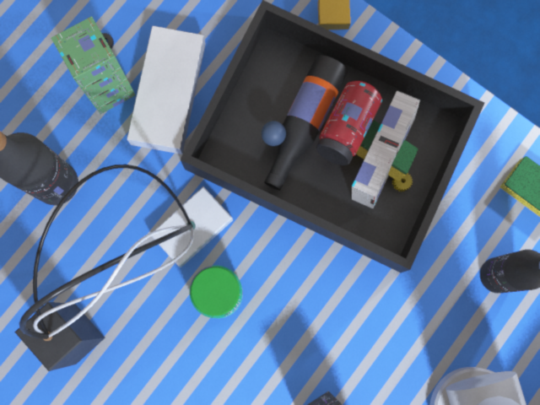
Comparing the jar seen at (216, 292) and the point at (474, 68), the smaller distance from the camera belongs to the jar seen at (216, 292).
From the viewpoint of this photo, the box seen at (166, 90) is 118.3cm away.
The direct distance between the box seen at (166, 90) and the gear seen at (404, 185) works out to 42.5cm.
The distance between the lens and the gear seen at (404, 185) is 118.5cm.
